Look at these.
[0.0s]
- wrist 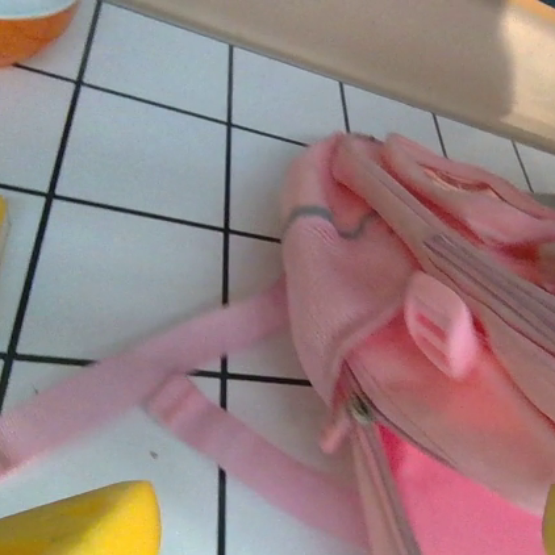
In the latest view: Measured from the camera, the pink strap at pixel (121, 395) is 25.1 centimeters away.
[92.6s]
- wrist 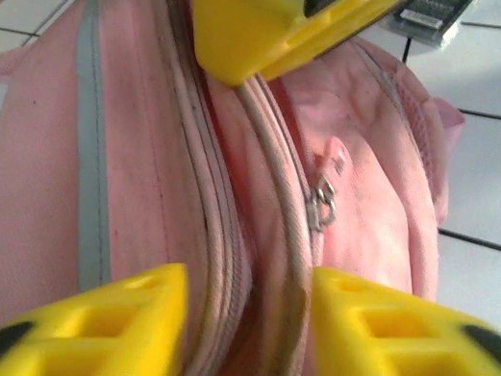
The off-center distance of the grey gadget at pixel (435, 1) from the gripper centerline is 17.1 centimeters to the right.
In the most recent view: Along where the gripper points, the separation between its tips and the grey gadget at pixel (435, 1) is 29.2 centimeters.
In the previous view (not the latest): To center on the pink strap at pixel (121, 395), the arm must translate left.
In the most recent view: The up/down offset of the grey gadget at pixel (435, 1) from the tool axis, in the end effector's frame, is 3.9 centimeters up.
